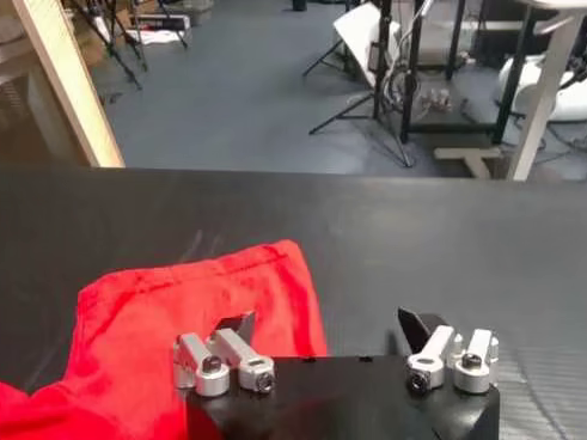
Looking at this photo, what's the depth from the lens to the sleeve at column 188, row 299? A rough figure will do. 0.25 m
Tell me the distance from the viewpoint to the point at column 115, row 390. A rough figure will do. 0.20 m
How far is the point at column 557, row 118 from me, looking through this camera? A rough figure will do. 2.12 m
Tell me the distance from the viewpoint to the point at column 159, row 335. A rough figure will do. 0.24 m
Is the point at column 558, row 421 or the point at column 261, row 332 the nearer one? The point at column 558, row 421
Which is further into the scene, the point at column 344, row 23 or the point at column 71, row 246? The point at column 344, row 23
